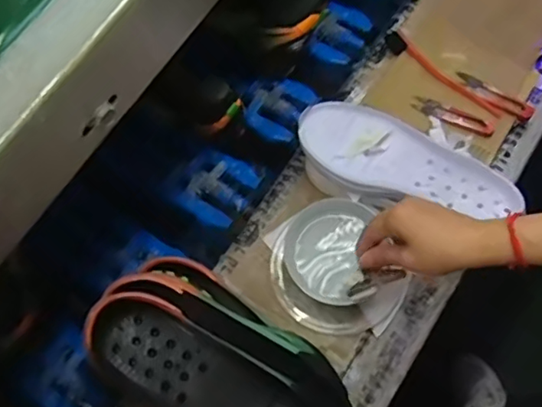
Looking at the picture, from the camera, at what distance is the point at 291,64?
77.7cm

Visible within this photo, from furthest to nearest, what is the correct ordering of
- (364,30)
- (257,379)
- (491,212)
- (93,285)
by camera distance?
(364,30) > (93,285) > (491,212) > (257,379)

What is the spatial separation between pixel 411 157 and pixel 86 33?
1.314 feet

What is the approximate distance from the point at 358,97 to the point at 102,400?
1.545 ft

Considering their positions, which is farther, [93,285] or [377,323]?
[93,285]

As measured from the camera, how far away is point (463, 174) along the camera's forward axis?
0.609 metres

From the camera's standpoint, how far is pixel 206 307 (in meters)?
0.550

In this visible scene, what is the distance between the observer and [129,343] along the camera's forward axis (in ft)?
1.745

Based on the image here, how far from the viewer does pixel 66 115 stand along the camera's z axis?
0.347m

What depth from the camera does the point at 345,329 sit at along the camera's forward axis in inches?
24.23

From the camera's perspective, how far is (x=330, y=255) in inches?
23.96

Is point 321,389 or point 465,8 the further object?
point 465,8

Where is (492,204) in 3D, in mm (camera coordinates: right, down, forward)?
(233, 1, 594)

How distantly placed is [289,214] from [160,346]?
0.215 metres

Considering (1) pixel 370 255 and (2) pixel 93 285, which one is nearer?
(1) pixel 370 255

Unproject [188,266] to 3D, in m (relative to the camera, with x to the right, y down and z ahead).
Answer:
(-0.087, 0.067, 0.601)

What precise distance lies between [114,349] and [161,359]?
4.5 centimetres

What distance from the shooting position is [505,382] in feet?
4.059

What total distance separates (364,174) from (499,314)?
79.6cm

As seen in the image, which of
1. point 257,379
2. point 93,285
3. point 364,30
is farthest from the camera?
point 364,30

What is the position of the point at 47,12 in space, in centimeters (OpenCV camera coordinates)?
(-12.8, -10.9, 32.0)

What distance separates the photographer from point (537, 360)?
1235 mm

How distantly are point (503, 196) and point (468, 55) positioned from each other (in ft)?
0.699
